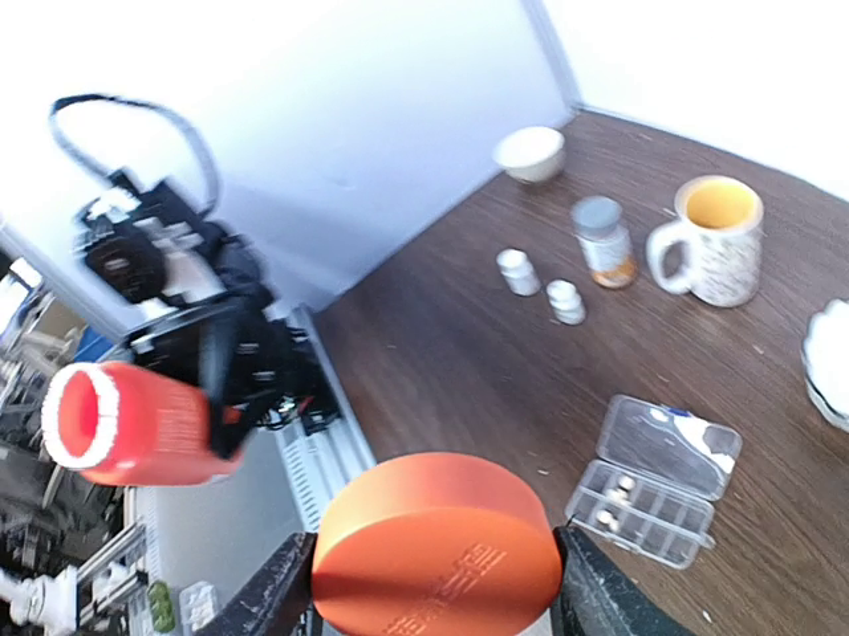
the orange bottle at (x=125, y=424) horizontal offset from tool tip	12 cm to the left
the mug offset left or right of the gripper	30 cm to the right
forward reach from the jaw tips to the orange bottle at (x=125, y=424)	5 cm
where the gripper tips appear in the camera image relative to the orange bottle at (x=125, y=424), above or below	below
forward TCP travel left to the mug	32 cm
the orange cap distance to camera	7 cm
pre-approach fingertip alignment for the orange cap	0 cm to the left, 2 cm up
